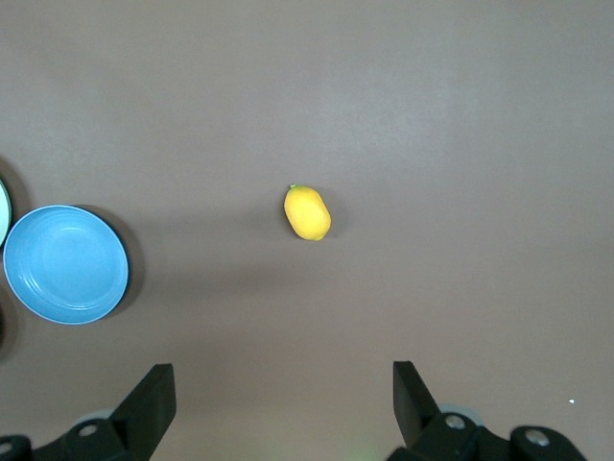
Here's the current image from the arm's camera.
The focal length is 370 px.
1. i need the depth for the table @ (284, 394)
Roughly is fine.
Approximately 0.66 m
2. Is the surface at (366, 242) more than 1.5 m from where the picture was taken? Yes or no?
No
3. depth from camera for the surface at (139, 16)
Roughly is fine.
Approximately 0.55 m
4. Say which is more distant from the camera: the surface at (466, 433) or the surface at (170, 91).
The surface at (170, 91)
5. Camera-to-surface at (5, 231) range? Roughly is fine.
Approximately 0.58 m
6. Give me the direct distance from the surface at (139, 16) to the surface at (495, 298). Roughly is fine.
Approximately 0.72 m
